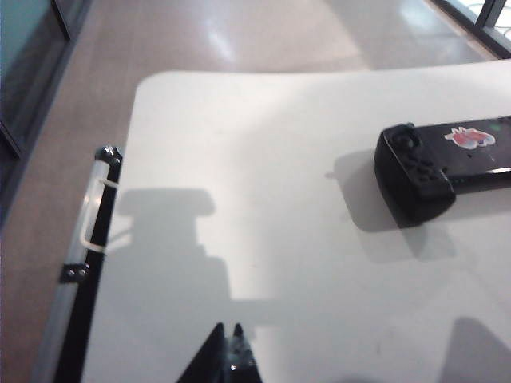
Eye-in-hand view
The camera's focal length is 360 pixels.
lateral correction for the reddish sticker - right: 22.5 centimetres
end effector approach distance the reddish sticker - 30.3 centimetres
